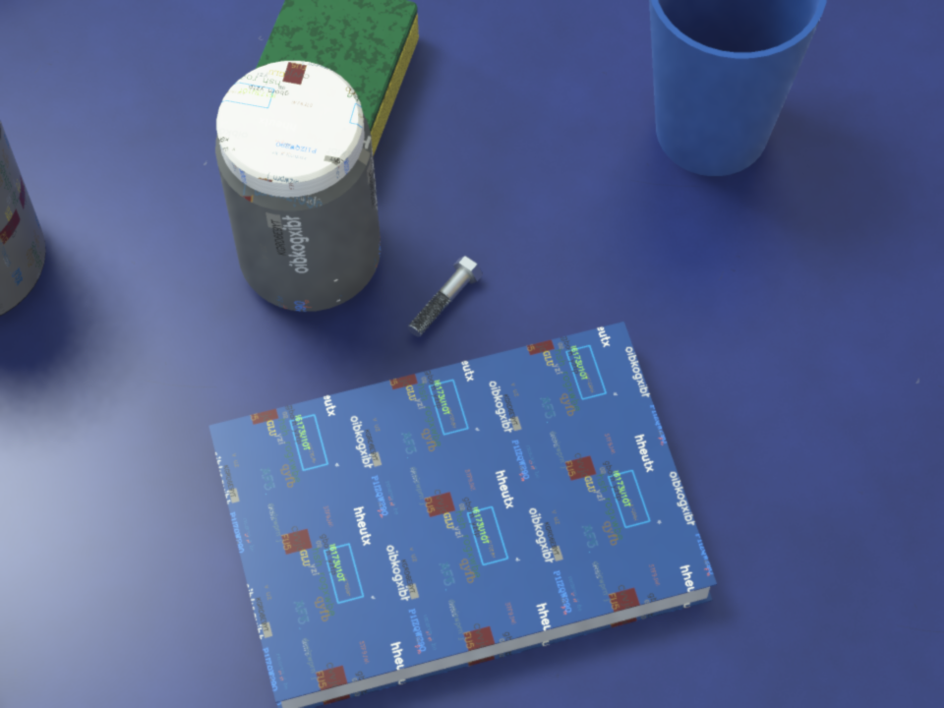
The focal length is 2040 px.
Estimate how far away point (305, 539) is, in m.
0.89
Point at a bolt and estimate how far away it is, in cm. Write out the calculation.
Pixel: (445, 294)
Opposite edges: (409, 328), (475, 262)
Size in the image = sqrt((475 - 409)^2 + (328 - 262)^2) = 93 px
True size ≈ 4.5 cm
Distance = focal length * true size / size in the image = 2040 * 4.5 / 93 = 98.7 cm
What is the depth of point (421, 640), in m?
0.86
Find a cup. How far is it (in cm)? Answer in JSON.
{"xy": [725, 88], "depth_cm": 91.1}
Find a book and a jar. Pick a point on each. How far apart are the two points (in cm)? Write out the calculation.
Book: pixel (457, 516), depth ≈ 89.0 cm
Jar: pixel (299, 185), depth ≈ 86.0 cm
Difference across the image ≈ 15.7 cm
Depth difference = 89.0 - 86.0 = 3.0 cm
Straight-line distance = sqrt(difference across the image^2 + depth difference^2) = sqrt(15.7^2 + 3.0^2) = 16.0 cm
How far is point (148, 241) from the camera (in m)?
0.98
